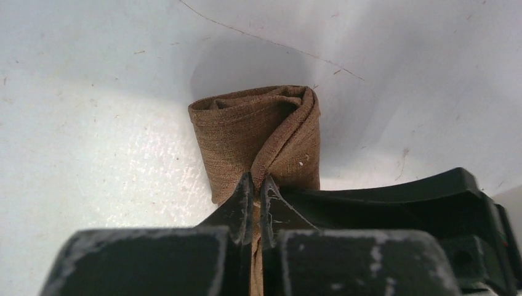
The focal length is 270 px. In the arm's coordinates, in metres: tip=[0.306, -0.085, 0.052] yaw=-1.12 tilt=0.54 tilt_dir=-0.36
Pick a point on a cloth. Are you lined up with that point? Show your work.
Cloth: pixel (256, 124)
Where the gripper would land: (250, 167)
Offset right in the image ≈ 0.006 m
Offset up in the image ≈ 0.026 m
Image right, in the arm's axes = (cos(yaw), sin(yaw)) = (cos(-1.12), sin(-1.12)) = (0.436, -0.900)
Image up, in the arm's axes = (-sin(yaw), cos(yaw)) = (0.900, 0.436)
Move = offset right × image right + offset up × image up = 0.006 × (0.436, -0.900) + 0.026 × (0.900, 0.436) = (0.026, 0.006) m
New position = tip + move = (0.306, -0.085) + (0.026, 0.006) = (0.332, -0.079) m
Length of the move = √(0.026² + 0.006²) = 0.027 m
Lined up (within 0.02 m)? 0.027 ≥ 0.02, so no
